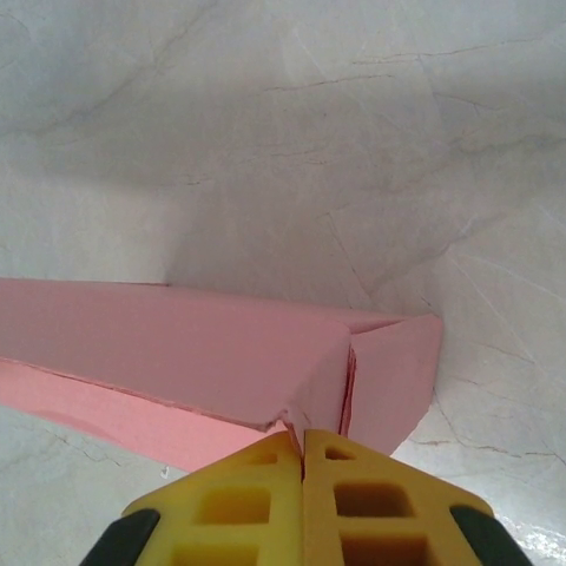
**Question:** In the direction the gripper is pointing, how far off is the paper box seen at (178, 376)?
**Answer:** 15 mm

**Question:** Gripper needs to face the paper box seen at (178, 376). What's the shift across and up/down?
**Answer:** left: 27 mm / up: 9 mm

